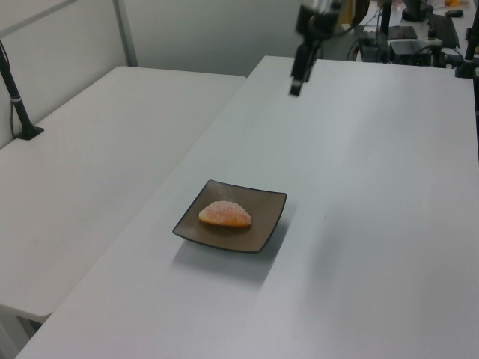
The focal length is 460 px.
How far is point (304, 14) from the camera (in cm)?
85.2
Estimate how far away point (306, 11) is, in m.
0.848
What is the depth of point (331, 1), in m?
0.818
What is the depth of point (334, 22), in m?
0.859
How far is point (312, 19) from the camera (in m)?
0.847
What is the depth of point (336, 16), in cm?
85.6
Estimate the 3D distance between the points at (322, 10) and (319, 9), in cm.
0.6
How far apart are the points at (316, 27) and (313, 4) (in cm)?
4.2
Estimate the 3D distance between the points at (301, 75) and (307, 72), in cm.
12.2
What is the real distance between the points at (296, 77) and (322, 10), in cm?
12.8
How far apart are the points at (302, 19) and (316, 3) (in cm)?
4.5
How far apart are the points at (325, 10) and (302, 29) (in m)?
0.053
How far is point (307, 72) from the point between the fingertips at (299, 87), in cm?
4.8
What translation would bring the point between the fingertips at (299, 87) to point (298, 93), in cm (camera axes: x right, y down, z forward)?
-0.7, 2.1, -4.6
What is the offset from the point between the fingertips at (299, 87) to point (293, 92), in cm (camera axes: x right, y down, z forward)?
-1.8, 2.1, -5.0
